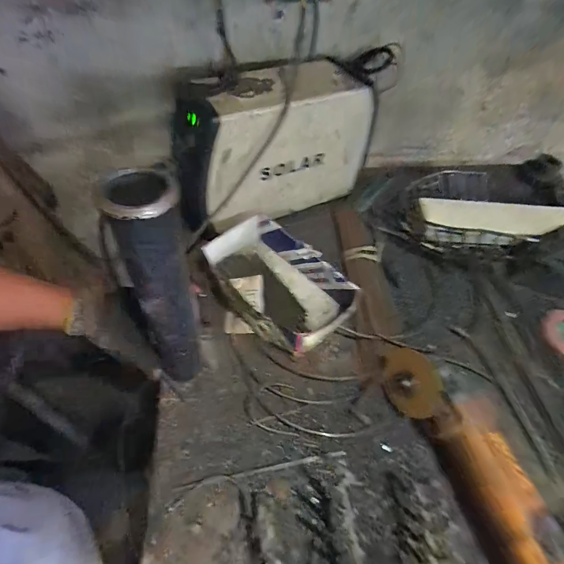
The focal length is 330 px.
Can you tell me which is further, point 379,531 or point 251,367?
point 251,367

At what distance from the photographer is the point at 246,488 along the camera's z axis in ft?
1.23

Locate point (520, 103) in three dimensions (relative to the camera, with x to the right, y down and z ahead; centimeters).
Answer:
(55.6, -41.6, 76.7)

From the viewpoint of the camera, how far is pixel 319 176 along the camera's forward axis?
62.1cm

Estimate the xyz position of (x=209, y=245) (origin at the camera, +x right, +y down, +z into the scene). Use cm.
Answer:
(-11.6, -5.8, 52.4)

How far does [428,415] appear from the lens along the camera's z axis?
39.9 centimetres

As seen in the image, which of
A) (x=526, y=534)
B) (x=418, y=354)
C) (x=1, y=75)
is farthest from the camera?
(x=1, y=75)

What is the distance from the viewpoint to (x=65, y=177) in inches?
30.88

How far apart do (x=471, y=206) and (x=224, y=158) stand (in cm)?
45.7

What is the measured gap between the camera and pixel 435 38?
26.65 inches

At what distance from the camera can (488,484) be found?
0.36 metres

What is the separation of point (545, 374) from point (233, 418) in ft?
1.52

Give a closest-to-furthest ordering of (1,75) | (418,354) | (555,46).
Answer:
1. (418,354)
2. (1,75)
3. (555,46)

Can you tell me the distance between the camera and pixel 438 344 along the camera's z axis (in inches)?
20.46

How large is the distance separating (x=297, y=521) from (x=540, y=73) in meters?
0.97

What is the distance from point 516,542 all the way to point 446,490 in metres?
0.08

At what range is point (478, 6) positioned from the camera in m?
0.63

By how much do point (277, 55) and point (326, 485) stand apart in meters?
0.78

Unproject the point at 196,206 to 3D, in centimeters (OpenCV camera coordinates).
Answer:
(-14.0, -12.5, 54.1)

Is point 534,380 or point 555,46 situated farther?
point 555,46

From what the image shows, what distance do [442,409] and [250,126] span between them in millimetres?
447

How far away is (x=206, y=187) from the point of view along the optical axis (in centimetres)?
51.5

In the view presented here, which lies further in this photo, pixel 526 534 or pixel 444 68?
pixel 444 68
